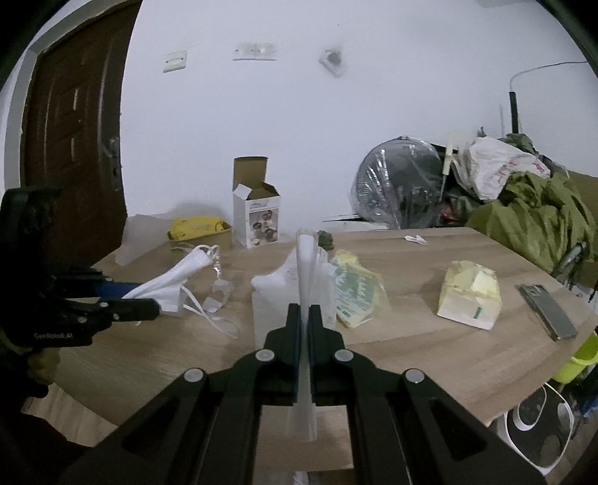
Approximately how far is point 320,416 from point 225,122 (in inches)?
32.89

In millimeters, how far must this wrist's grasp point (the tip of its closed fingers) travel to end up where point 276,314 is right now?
197

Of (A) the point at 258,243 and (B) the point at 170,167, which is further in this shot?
(B) the point at 170,167

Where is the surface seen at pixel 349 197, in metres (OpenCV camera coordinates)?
(0.193, -0.211, 0.914)

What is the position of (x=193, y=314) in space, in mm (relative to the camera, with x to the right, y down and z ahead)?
(-167, 101, 312)

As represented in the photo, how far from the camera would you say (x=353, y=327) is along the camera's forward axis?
26.4 cm

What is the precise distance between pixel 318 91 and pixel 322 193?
415mm

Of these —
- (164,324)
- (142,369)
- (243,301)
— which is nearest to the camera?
(142,369)

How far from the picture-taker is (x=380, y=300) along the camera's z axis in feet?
0.897

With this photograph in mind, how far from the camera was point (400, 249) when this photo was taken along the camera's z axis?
0.520 meters

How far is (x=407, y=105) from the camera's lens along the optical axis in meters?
0.812

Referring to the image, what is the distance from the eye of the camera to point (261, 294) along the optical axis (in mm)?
346

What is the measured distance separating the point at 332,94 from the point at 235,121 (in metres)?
0.384

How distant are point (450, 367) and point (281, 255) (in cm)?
40.6

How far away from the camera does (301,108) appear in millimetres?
730

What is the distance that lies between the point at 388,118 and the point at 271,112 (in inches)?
19.46

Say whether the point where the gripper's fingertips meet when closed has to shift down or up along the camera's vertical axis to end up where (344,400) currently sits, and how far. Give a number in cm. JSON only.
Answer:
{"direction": "down", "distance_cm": 1.7}

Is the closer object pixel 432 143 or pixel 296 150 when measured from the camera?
pixel 296 150

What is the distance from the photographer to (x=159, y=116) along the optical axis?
1.948 ft

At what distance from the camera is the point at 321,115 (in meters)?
0.757

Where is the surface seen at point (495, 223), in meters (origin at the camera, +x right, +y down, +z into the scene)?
(0.610, -0.080, 0.530)

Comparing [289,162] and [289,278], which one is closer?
[289,278]

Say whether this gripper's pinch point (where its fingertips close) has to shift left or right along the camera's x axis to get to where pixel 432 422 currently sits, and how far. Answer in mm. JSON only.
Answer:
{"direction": "right", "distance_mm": 36}

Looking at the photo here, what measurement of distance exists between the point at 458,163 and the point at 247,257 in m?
0.884

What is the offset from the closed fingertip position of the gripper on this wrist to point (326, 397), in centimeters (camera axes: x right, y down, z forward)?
(0.7, 1.4, -6.4)

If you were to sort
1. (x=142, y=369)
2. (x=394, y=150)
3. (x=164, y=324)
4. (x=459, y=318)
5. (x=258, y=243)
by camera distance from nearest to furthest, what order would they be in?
(x=142, y=369), (x=459, y=318), (x=164, y=324), (x=258, y=243), (x=394, y=150)

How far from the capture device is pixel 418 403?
0.170 feet
